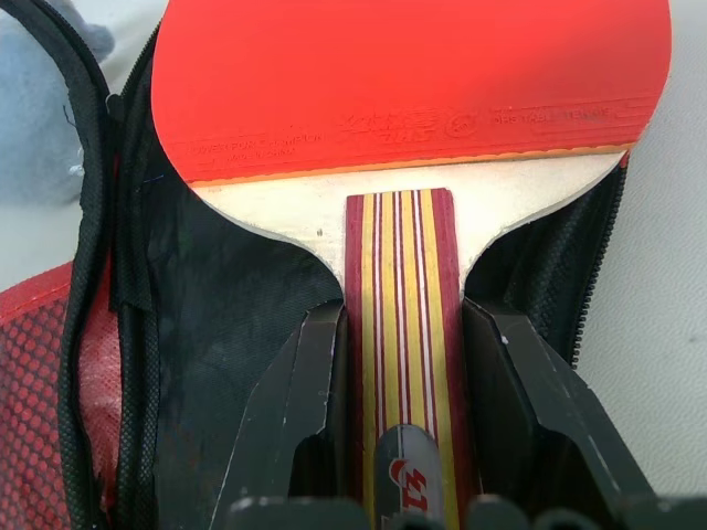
Where along the depth axis is the surface at (262, 198), counting from the camera? Roughly is fine. About 11cm.
How far off is the surface at (541, 134) from whoever took this picture? Roughly is fine. About 10cm.
How much extra depth does the surface at (530, 33) have over the surface at (488, 456)? Roughly is fine. About 3cm.
